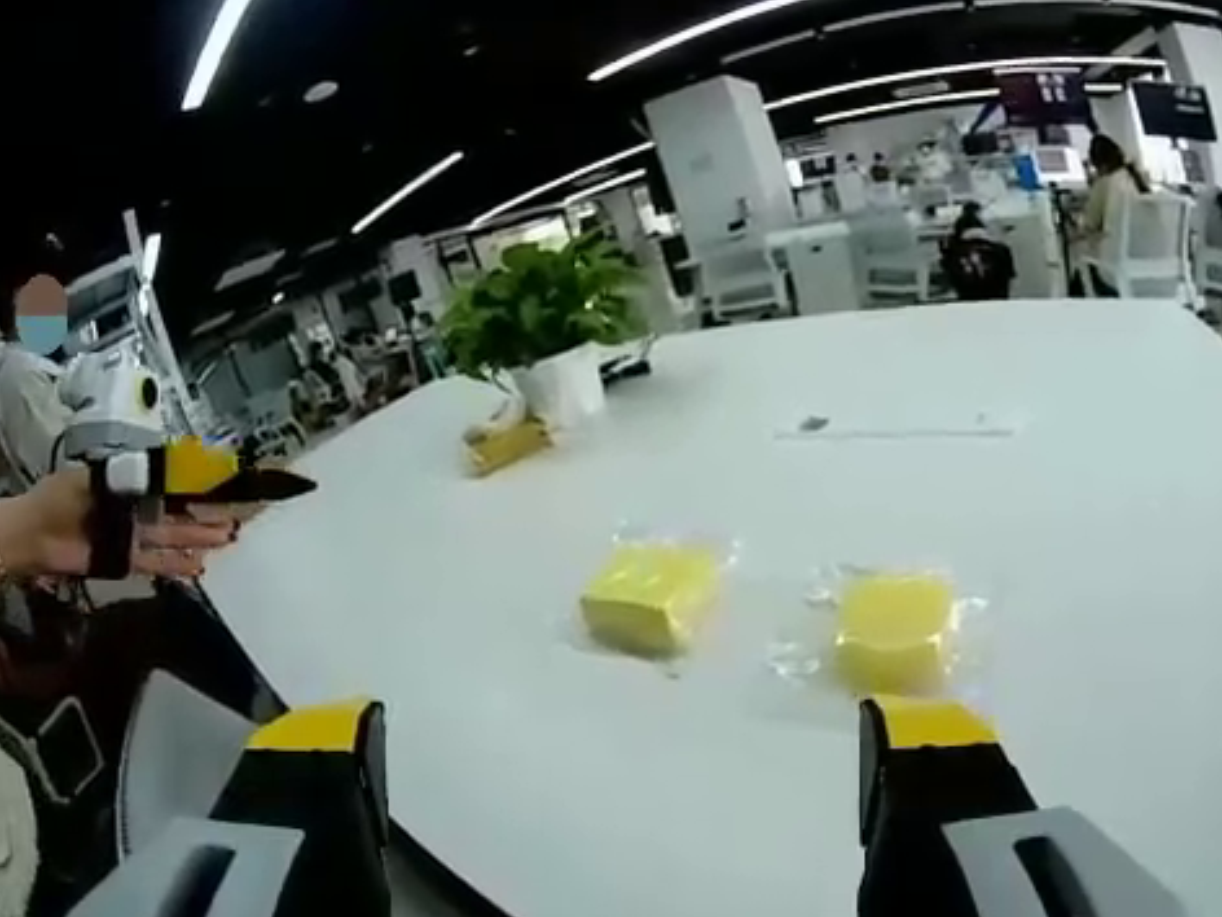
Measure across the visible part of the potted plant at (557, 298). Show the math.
Actual size ≈ 28.9 cm
Edges: (510, 380), (595, 235)
Apparent size = √((595 − 510)² + (380 − 235)²) = 168 px
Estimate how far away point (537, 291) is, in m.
0.84
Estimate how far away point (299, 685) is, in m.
0.47
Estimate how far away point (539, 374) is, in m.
0.89
